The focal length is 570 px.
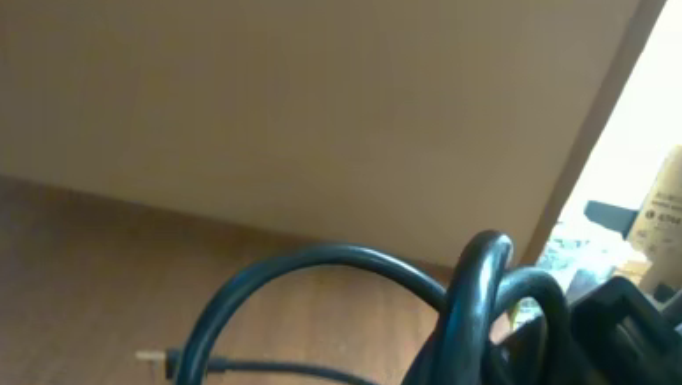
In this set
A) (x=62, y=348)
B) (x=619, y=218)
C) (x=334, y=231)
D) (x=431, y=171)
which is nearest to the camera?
(x=62, y=348)

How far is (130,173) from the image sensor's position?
2.841 feet

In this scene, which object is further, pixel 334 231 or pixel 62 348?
pixel 334 231

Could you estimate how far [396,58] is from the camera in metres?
0.755

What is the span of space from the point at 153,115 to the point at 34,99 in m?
0.161

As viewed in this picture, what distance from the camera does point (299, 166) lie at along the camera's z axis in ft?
2.738

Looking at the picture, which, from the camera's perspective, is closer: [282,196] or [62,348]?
[62,348]

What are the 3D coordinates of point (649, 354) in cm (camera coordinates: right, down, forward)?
(8.3, 4.3, 14.3)

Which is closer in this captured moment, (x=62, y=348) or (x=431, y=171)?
(x=62, y=348)

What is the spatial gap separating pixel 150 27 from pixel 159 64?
0.046m

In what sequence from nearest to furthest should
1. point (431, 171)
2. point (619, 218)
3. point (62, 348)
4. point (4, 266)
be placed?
1. point (62, 348)
2. point (4, 266)
3. point (431, 171)
4. point (619, 218)

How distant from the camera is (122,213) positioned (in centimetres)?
84.7

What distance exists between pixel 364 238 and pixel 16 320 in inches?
17.85

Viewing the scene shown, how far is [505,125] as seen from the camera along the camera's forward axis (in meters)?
0.775

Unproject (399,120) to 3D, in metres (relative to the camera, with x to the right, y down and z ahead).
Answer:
(0.083, -0.098, 0.790)

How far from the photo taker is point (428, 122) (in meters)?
0.786

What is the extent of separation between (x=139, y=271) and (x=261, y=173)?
21.5cm

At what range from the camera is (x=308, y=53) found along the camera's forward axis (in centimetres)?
76.7

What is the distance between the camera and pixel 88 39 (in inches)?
31.18

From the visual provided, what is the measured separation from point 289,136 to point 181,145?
6.02 inches

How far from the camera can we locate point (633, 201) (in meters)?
2.342

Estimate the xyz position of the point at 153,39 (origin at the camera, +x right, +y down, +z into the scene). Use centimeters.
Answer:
(-23.7, -19.5, 78.2)

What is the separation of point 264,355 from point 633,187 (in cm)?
215.0
